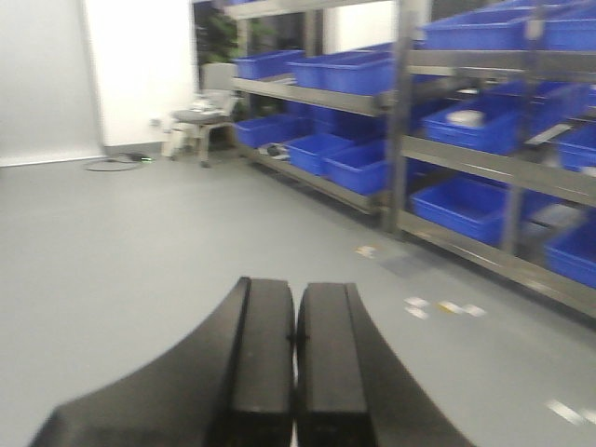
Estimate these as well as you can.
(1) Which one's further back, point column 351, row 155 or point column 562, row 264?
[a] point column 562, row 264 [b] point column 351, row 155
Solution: b
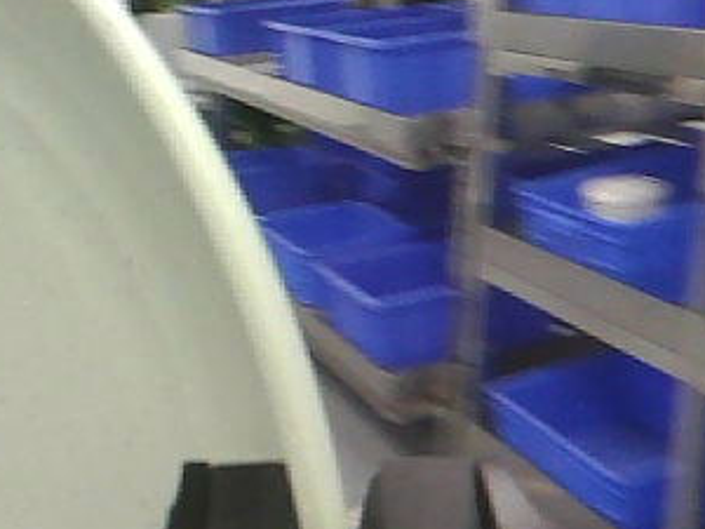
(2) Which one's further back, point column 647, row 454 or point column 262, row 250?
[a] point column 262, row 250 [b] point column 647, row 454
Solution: b
